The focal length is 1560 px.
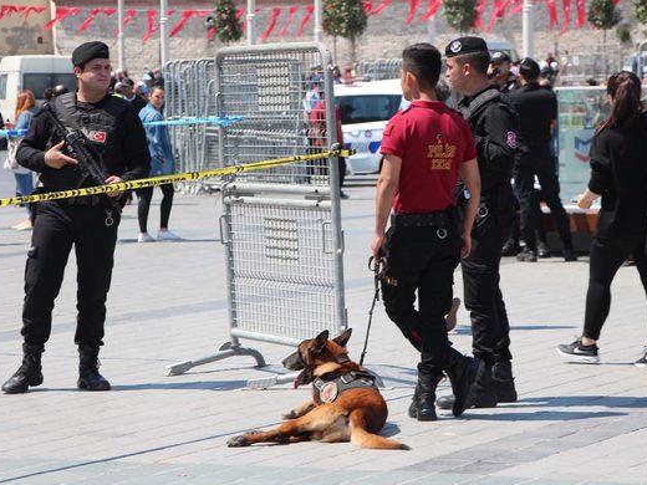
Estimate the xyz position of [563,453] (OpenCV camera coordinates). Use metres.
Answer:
(1.04, 0.91, 6.78)

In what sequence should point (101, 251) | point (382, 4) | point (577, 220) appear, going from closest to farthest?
point (101, 251), point (577, 220), point (382, 4)

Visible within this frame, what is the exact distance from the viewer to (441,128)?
24.2 feet

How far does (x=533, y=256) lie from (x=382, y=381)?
6402 millimetres

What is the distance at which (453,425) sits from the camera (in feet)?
24.5

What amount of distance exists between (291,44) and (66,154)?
139 cm

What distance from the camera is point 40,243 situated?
8.53 meters

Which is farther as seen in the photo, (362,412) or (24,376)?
(24,376)

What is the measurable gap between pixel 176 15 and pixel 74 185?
67.2 metres

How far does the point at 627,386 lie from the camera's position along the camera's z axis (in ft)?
28.0

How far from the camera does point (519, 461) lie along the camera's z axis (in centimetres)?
660

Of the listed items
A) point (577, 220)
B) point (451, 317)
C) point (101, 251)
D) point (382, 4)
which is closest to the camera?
point (101, 251)

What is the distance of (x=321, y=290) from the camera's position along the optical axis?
8.84m

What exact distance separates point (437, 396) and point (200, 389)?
4.45 ft

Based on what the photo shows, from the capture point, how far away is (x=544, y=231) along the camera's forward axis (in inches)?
592

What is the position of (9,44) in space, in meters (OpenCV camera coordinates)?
(-15.82, -9.99, 78.69)

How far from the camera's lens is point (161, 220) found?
1741 cm

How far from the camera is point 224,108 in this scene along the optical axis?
923 cm

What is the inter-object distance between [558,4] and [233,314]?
203 feet

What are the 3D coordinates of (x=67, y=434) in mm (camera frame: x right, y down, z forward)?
(-1219, 917, 7451)

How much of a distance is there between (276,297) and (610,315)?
3067mm

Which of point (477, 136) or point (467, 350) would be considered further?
point (467, 350)
